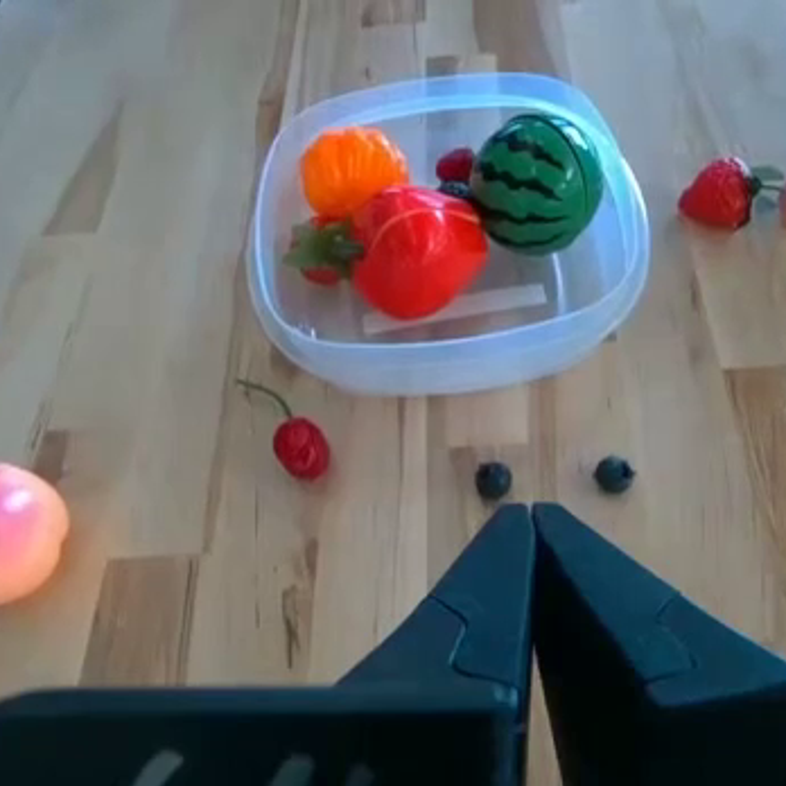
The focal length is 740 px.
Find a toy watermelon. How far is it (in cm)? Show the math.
Pixel: (536, 184)
Edges: (486, 233), (584, 136)
Apparent size = sqrt((584 - 486)^2 + (233 - 136)^2) = 138 px
Actual size ≈ 5.9 cm
Depth = focal length * actual size / apparent size = 740 * 5.9 / 138 = 31.6 cm
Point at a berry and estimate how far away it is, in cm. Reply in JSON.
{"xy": [613, 473], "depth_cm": 29.8}
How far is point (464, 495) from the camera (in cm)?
30.4
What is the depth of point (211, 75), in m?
0.478
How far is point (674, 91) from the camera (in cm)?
43.8
